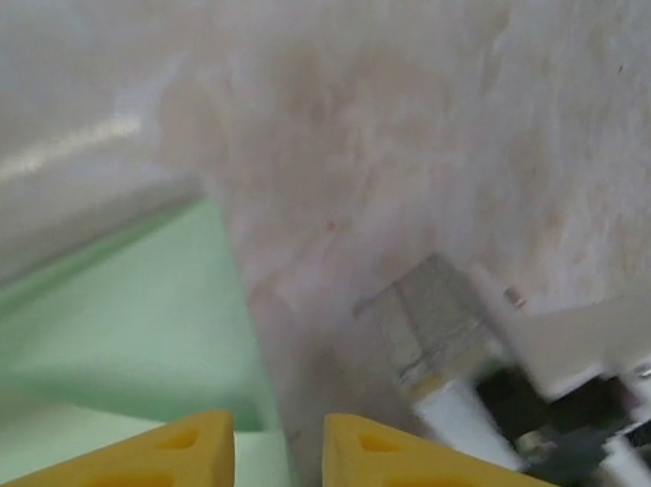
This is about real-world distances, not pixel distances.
Q: what is distance between point (326, 296) and point (240, 265)
A: 3.8 cm.
Q: How far would I have to move to get from point (555, 266) to point (344, 412) in a straight line?
A: 18.4 cm.
Q: If I'm looking through this camera, how far away is point (240, 265)?
A: 16.4 cm.
Q: Is point (555, 266) nearer to the camera than point (226, 363), or the other way round?
A: Point (226, 363).
Q: Distance from point (513, 267) to point (226, 363)?
A: 17.9 cm.
Q: distance camera point (326, 296)
A: 19.1 cm.
Q: How far from the camera would you say point (344, 412) is?
A: 20.1 cm.
Q: hey which is further back, point (513, 267) or point (357, 226)
A: Point (513, 267).
